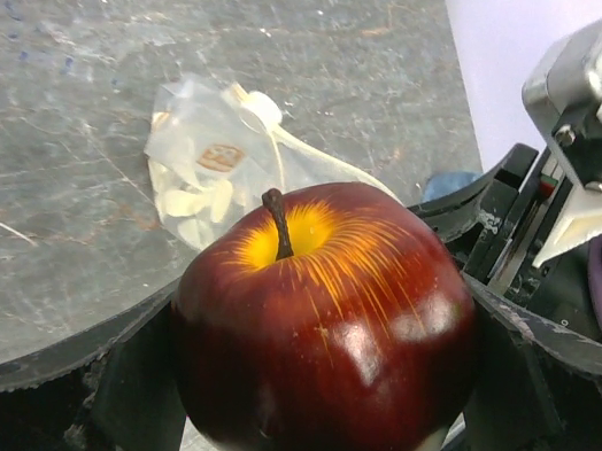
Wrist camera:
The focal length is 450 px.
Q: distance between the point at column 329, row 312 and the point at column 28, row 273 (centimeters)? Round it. ~27cm
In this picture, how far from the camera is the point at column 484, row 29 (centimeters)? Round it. ~79cm
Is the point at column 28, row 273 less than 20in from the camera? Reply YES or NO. YES
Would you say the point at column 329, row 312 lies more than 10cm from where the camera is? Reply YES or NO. NO
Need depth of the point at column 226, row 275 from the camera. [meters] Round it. ~0.10m
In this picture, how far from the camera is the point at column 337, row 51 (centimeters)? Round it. ~55cm
